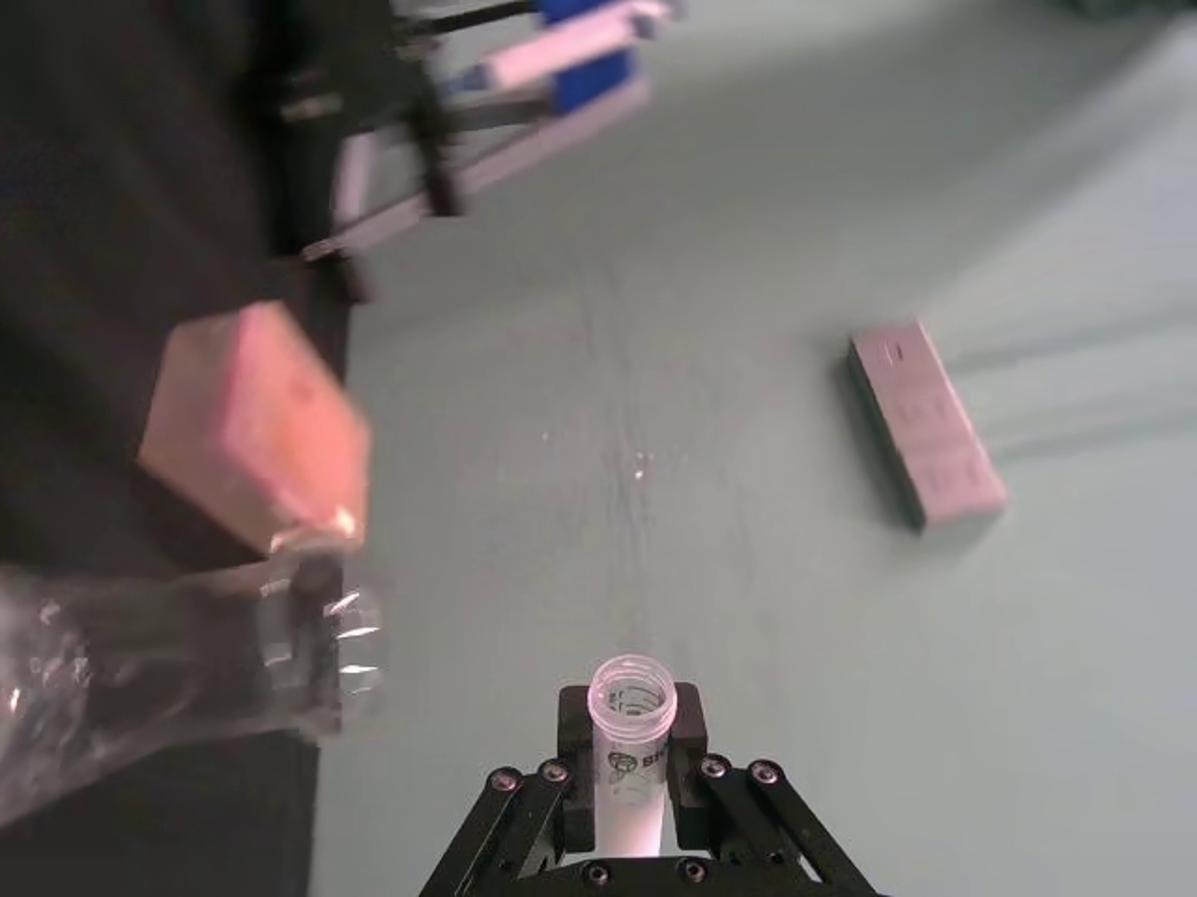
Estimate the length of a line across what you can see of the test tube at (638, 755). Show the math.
True span ~ 1.4 cm
Endpoints: (595, 755), (666, 755)
Apparent span = 666 - 595 = 71 px
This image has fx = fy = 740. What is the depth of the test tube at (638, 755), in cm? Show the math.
Distance = focal length * true span / apparent span = 740 * 1.4 / 71 = 14.6 cm
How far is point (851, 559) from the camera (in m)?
0.771
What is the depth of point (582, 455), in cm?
88.2
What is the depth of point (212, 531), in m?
0.362
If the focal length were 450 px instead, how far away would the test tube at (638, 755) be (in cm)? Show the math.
Distance = focal length * true span / apparent span = 450 * 1.4 / 71 = 8.9 cm
